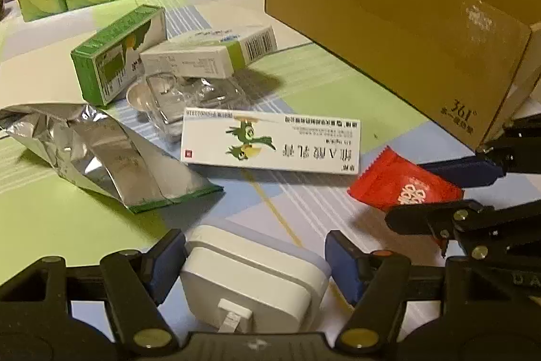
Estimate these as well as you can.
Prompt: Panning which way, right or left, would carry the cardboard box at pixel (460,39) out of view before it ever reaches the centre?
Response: Left.

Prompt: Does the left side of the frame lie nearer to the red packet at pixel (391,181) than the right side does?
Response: No.

